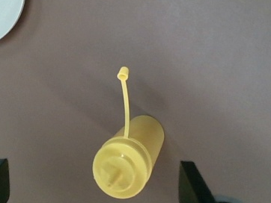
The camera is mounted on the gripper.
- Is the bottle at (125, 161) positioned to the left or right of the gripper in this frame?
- From what I can see, right.
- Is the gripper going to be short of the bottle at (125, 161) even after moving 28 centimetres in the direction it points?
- No.
